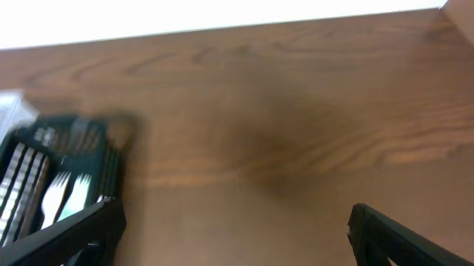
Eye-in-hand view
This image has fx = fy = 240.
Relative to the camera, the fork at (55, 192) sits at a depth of 0.342 m.
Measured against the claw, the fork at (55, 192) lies left.
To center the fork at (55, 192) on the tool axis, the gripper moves 0.259 m left and 0.150 m down.
